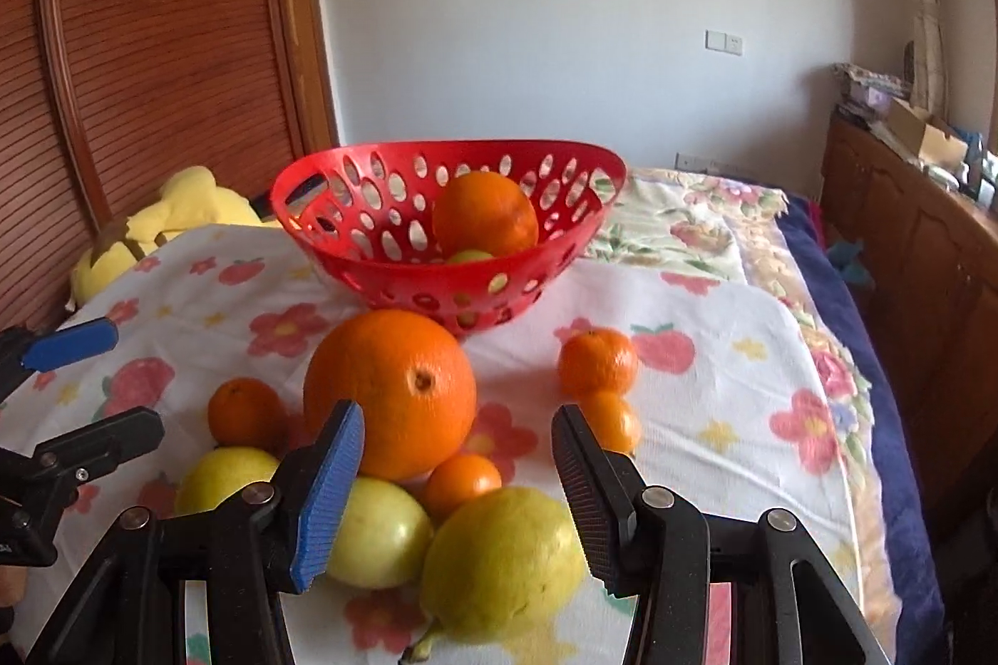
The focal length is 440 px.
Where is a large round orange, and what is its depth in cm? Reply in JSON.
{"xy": [396, 363], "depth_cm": 16.1}
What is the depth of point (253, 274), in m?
0.385
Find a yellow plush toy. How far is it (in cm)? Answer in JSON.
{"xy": [190, 202], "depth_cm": 65.2}
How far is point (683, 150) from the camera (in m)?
1.737
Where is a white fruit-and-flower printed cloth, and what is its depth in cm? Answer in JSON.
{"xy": [728, 395], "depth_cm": 23.3}
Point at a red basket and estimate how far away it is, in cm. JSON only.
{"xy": [353, 204], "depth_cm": 35.9}
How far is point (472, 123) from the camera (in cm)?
202.9
